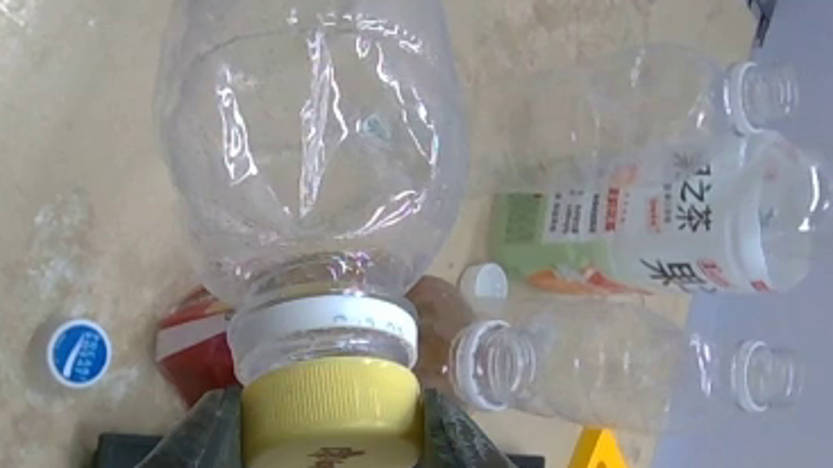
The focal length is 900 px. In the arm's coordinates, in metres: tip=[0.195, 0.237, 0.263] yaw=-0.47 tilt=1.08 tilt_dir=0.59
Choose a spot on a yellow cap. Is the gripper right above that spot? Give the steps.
Yellow cap: at (332, 423)
Spot straight below the gripper: (333, 414)
Gap right in the picture ≈ -0.011 m
Gap up in the picture ≈ 0.000 m
Picture right, in the arm's axes = (cos(yaw), sin(yaw)) = (cos(-0.47), sin(-0.47)) = (0.892, -0.453)
Picture up, in the arm's axes = (-sin(yaw), cos(yaw)) = (0.453, 0.892)
Move = gap right · picture right + gap up · picture up = -0.011 · (0.892, -0.453) + 0.000 · (0.453, 0.892) = (-0.010, 0.005) m
Target = tip + move = (0.195, 0.237) + (-0.010, 0.005) = (0.185, 0.242) m
Distance to move = √((-0.010)² + 0.005²) = 0.011 m
Lined up (within 0.02 m)? 0.011 < 0.02, so yes
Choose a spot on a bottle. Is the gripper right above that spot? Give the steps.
Bottle: at (312, 123)
Spot straight below the gripper: (333, 414)
Gap right in the picture ≈ -0.002 m
Gap up in the picture ≈ 0.048 m
Picture right, in the arm's axes = (cos(yaw), sin(yaw)) = (cos(-0.47), sin(-0.47)) = (0.892, -0.453)
Picture up, in the arm's axes = (-sin(yaw), cos(yaw)) = (0.453, 0.892)
Move = gap right · picture right + gap up · picture up = -0.002 · (0.892, -0.453) + 0.048 · (0.453, 0.892) = (0.020, 0.044) m
Target = tip + move = (0.195, 0.237) + (0.020, 0.044) = (0.215, 0.281) m
Distance to move = √(0.020² + 0.044²) = 0.048 m
Lined up (within 0.02 m)? 0.048 ≥ 0.02, so no
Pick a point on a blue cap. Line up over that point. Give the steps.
Blue cap: at (80, 351)
Spot straight below the gripper: (333, 414)
Gap right in the picture ≈ 0.073 m (as if seen from straight overhead; perspective puts the point's pixel left of the landing spot)
Gap up in the picture ≈ 0.000 m
Picture right, in the arm's axes = (cos(yaw), sin(yaw)) = (cos(-0.47), sin(-0.47)) = (0.892, -0.453)
Picture up, in the arm's axes = (-sin(yaw), cos(yaw)) = (0.453, 0.892)
Move = gap right · picture right + gap up · picture up = 0.073 · (0.892, -0.453) + 0.000 · (0.453, 0.892) = (0.065, -0.033) m
Target = tip + move = (0.195, 0.237) + (0.065, -0.033) = (0.260, 0.204) m
Distance to move = √(0.065² + (-0.033)²) = 0.073 m
Lined up before moving (within 0.02 m)? 0.073 ≥ 0.02, so no
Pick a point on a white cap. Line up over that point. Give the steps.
White cap: at (484, 276)
Spot straight below the gripper: (333, 414)
Gap right in the picture ≈ 0.338 m
Gap up in the picture ≈ 0.037 m
Picture right, in the arm's axes = (cos(yaw), sin(yaw)) = (cos(-0.47), sin(-0.47)) = (0.892, -0.453)
Picture up, in the arm's axes = (-sin(yaw), cos(yaw)) = (0.453, 0.892)
Move = gap right · picture right + gap up · picture up = 0.338 · (0.892, -0.453) + 0.037 · (0.453, 0.892) = (0.318, -0.120) m
Target = tip + move = (0.195, 0.237) + (0.318, -0.120) = (0.513, 0.117) m
Distance to move = √(0.318² + (-0.120)²) = 0.340 m
Lined up before moving (within 0.02 m)? 0.340 ≥ 0.02, so no
